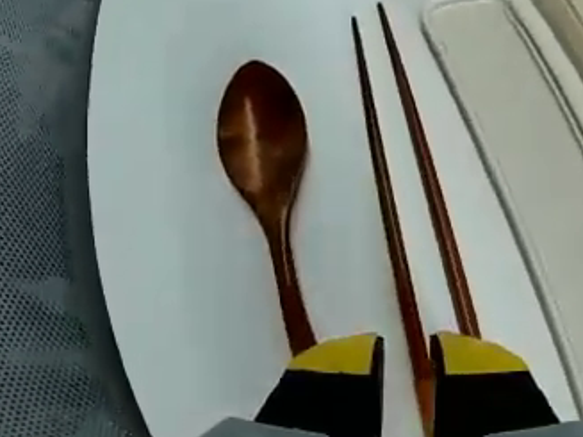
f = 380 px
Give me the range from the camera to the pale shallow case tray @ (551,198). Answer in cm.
14.0 centimetres
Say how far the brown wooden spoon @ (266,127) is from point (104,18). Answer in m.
0.174 metres
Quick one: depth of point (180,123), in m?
0.185 metres
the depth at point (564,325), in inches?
5.1 inches
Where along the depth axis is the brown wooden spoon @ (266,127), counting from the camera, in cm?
15.7 centimetres
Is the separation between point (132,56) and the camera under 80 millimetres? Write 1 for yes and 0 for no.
0
